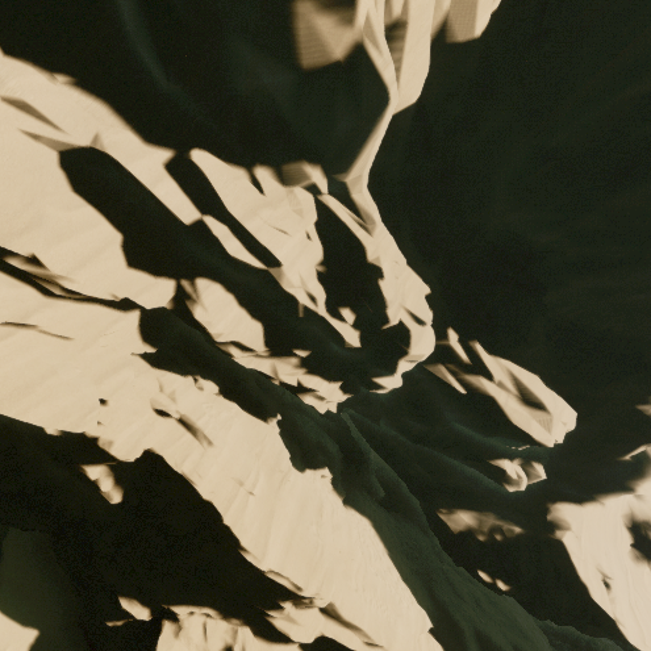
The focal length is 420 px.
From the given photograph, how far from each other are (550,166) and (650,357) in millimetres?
9824

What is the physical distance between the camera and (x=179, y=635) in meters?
14.6

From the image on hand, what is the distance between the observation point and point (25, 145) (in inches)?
305

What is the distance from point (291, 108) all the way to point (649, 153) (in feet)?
46.7

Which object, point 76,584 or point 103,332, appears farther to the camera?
point 76,584

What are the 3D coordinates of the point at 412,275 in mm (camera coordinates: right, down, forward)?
(3291, -1969, 15987)

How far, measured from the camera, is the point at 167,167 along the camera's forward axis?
952 centimetres

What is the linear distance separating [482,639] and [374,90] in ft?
83.4

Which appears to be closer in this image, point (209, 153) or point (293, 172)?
point (209, 153)

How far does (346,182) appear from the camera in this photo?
1248 centimetres

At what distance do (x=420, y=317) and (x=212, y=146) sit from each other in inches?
342

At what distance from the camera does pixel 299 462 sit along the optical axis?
62.1 feet

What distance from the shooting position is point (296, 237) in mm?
11927

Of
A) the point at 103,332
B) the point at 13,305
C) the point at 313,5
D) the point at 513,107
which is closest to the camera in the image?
the point at 313,5

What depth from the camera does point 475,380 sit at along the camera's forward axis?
17788 millimetres

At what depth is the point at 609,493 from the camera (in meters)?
23.2

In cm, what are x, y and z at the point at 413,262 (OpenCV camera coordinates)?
(348, -257, 1662)

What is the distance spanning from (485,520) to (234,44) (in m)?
24.0

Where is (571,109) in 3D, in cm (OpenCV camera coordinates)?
(934, -825, 1556)

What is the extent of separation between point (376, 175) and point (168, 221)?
733 centimetres

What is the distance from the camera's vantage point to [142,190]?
9556 mm

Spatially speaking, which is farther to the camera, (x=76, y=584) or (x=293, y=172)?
(x=76, y=584)

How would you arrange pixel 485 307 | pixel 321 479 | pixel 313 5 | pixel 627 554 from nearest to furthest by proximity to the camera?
1. pixel 313 5
2. pixel 485 307
3. pixel 321 479
4. pixel 627 554
